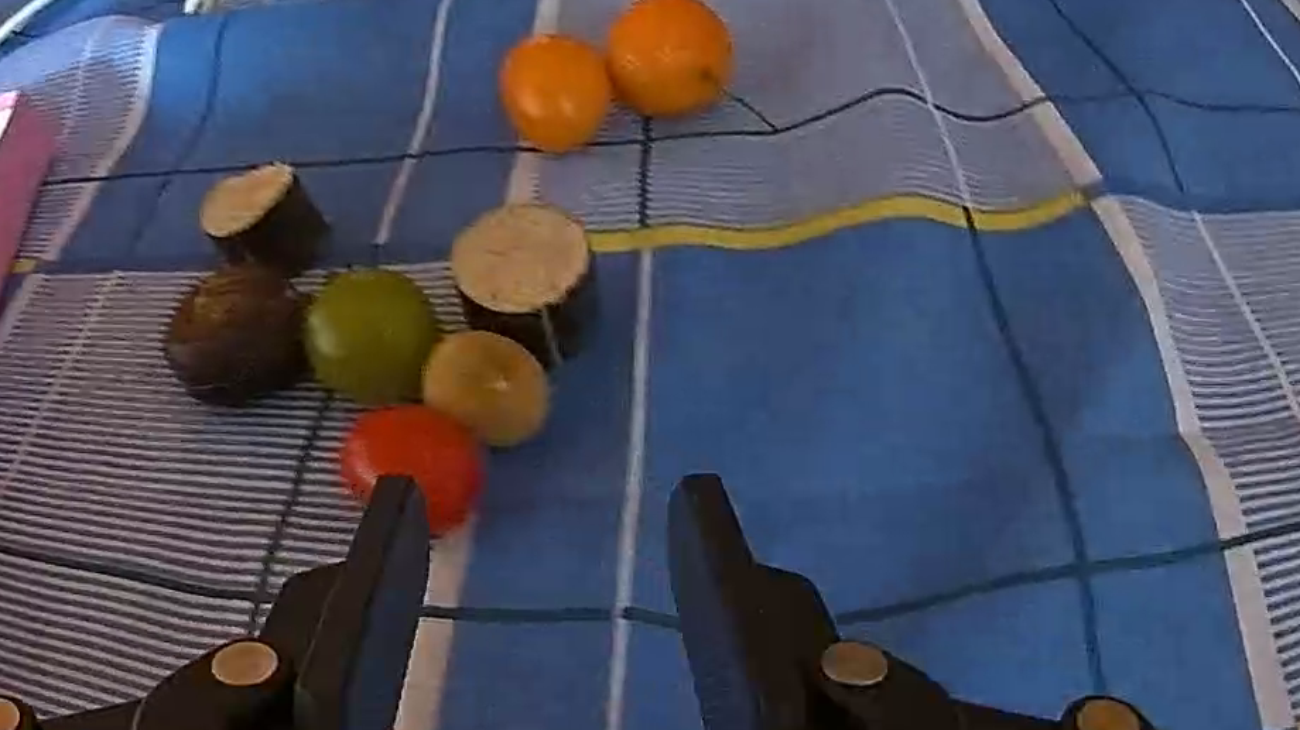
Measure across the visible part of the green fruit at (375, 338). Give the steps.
True size ≈ 3.2 cm
Edge pixels: (305, 338), (440, 338)
Size in pixels = 440 - 305 = 135 px
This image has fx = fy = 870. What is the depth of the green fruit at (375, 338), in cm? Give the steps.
Distance from the camera = focal length × true size / size in pixels = 870 × 3.2 / 135 = 20.6 cm
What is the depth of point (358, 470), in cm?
17.6
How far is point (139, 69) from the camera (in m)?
0.34
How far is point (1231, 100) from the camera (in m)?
0.23
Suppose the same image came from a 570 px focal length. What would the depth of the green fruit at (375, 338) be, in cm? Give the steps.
Distance from the camera = focal length × true size / size in pixels = 570 × 3.2 / 135 = 13.5 cm
